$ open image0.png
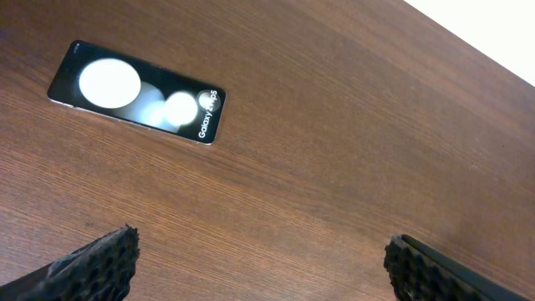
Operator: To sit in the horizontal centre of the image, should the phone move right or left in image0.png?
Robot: right
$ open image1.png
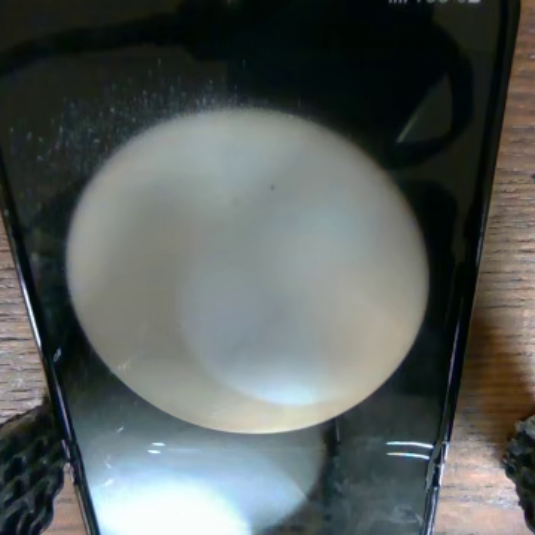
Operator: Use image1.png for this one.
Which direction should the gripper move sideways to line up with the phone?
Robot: right
